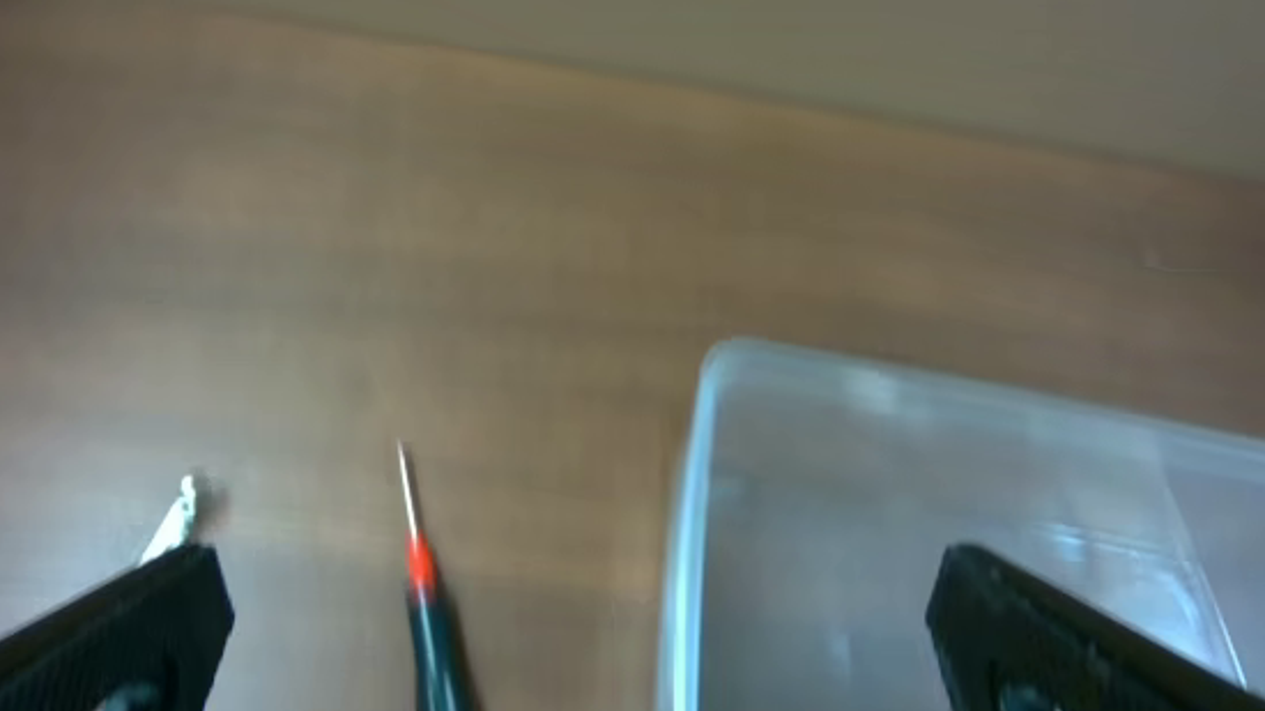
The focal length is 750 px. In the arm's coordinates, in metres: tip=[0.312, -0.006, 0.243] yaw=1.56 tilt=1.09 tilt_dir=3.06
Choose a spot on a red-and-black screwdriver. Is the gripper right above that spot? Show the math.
Red-and-black screwdriver: pixel (431, 617)
Going straight down, the gripper lands: below the picture
Error right in the picture ≈ -0.035 m
Error up in the picture ≈ 0.056 m
Picture right, in the arm's axes = (cos(yaw), sin(yaw)) = (cos(1.56), sin(1.56)) = (0.011, 1.000)
Picture up, in the arm's axes = (-sin(yaw), cos(yaw)) = (-1.000, 0.011)
Move = error right × picture right + error up × picture up = -0.035 × (0.011, 1.000) + 0.056 × (-1.000, 0.011) = (-0.056, -0.034) m
Goal = tip + move = (0.312, -0.006) + (-0.056, -0.034) = (0.256, -0.040) m
Distance to move = √((-0.056)² + (-0.034)²) = 0.066 m
Lined up (within 0.02 m)? 0.066 ≥ 0.02, so no
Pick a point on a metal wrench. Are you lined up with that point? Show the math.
Metal wrench: pixel (180, 507)
Going straight down, the gripper lands: below the picture
Error right in the picture ≈ -0.156 m
Error up in the picture ≈ 0.100 m
Picture right, in the arm's axes = (cos(yaw), sin(yaw)) = (cos(1.56), sin(1.56)) = (0.011, 1.000)
Picture up, in the arm's axes = (-sin(yaw), cos(yaw)) = (-1.000, 0.011)
Move = error right × picture right + error up × picture up = -0.156 × (0.011, 1.000) + 0.100 × (-1.000, 0.011) = (-0.102, -0.155) m
Goal = tip + move = (0.312, -0.006) + (-0.102, -0.155) = (0.210, -0.161) m
Distance to move = √((-0.102)² + (-0.155)²) = 0.186 m
Lined up (within 0.02 m)? 0.186 ≥ 0.02, so no
